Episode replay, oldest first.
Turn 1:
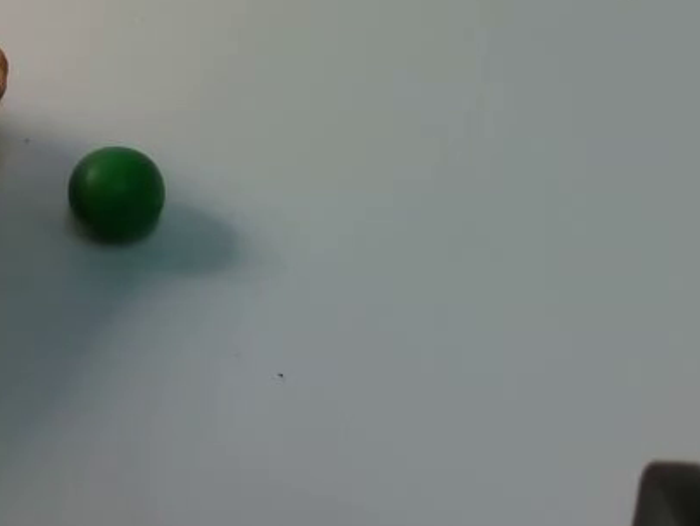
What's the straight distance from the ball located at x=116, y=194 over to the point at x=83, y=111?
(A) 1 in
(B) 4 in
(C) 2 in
B
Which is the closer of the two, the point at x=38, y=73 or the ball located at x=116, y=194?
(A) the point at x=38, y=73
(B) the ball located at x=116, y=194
B
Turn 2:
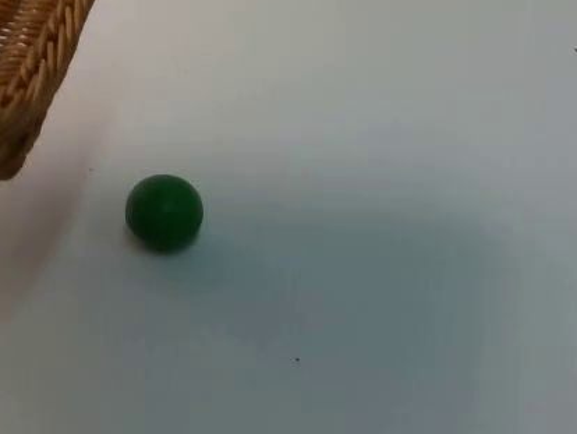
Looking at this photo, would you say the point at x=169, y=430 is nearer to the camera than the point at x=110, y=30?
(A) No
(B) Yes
B
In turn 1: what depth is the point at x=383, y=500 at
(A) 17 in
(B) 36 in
A
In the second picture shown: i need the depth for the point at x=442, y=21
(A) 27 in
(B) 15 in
A
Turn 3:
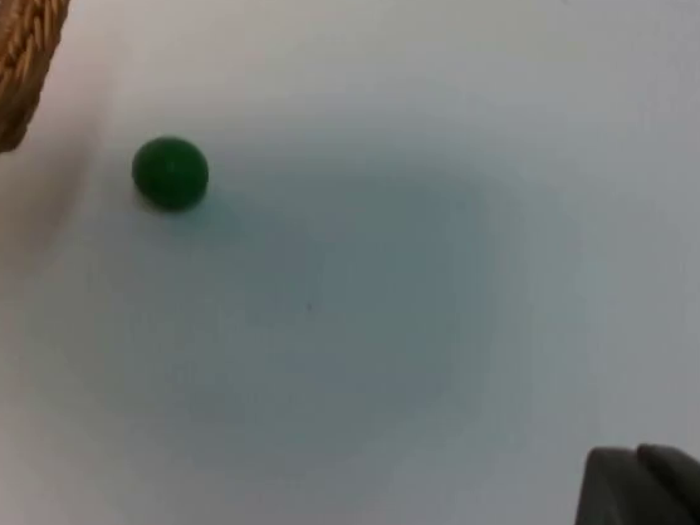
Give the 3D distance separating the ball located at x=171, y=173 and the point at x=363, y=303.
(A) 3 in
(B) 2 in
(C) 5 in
C
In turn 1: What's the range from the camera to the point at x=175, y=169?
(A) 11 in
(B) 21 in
B
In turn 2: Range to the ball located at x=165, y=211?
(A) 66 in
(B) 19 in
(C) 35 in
B
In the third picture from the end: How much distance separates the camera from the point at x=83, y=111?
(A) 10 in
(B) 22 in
B
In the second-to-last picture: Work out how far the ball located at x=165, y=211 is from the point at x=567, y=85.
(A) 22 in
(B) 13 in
B
